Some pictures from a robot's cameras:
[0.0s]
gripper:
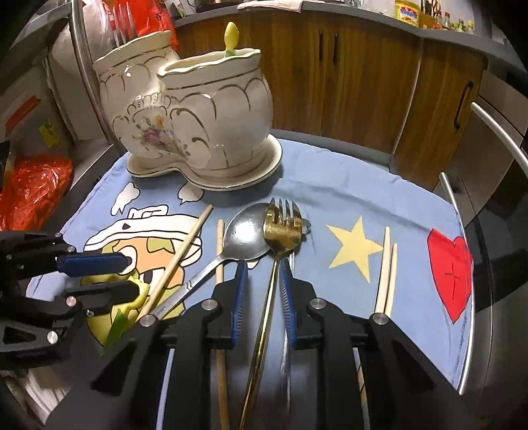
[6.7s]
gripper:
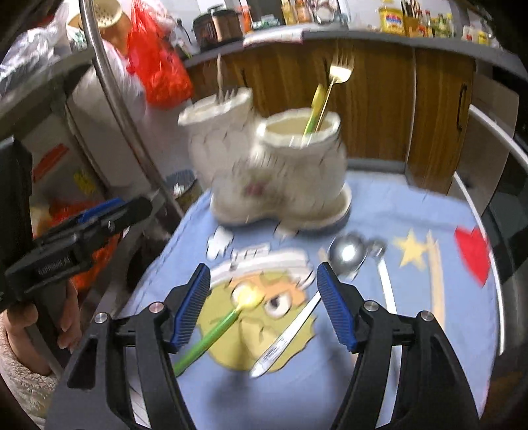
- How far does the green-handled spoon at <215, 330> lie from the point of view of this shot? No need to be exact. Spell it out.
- seventeen centimetres
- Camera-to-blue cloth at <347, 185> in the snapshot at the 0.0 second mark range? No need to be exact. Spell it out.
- eighteen centimetres
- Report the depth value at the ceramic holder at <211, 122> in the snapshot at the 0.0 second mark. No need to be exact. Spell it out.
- twelve centimetres
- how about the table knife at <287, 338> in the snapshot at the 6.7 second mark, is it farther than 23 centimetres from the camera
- no
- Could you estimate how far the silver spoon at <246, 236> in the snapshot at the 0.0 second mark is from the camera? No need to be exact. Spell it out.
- fifteen centimetres
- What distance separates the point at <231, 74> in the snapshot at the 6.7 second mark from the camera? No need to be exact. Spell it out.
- eighty-four centimetres
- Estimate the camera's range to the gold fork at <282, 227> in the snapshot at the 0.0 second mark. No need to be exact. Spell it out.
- fourteen centimetres
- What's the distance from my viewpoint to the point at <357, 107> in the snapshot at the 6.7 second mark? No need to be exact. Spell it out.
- eighty centimetres
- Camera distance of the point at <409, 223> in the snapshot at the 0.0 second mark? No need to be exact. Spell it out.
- fifteen centimetres
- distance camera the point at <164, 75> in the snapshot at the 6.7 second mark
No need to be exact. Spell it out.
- sixty-six centimetres
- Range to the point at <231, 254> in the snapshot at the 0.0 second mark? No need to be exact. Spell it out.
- fifteen centimetres
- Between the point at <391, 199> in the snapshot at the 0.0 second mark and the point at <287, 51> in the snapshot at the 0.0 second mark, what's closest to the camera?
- the point at <391, 199> in the snapshot at the 0.0 second mark
